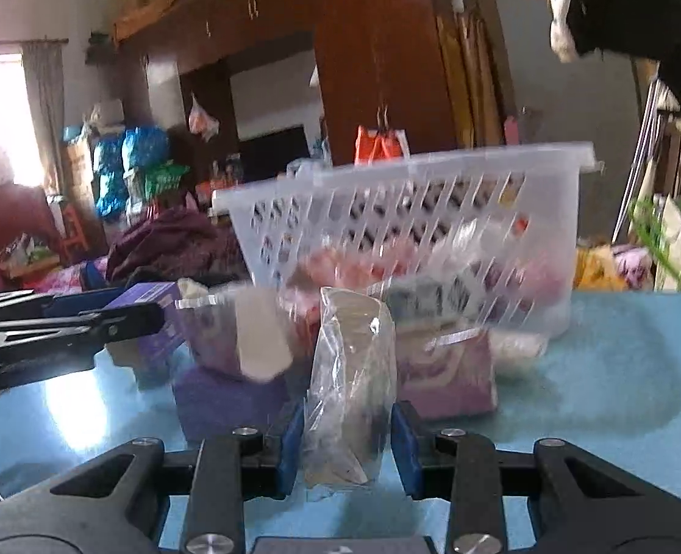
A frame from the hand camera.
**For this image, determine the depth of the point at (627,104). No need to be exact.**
~2.1 metres.

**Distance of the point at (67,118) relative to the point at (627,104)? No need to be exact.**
~4.1 metres.

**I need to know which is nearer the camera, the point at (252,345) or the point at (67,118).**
The point at (252,345).

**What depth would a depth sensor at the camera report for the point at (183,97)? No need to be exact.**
~3.1 metres.

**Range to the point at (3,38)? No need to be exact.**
~2.6 metres.

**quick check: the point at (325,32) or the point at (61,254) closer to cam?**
The point at (325,32).

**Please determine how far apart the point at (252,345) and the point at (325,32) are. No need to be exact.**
~2.7 metres.

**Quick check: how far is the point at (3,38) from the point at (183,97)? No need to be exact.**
~1.8 metres.

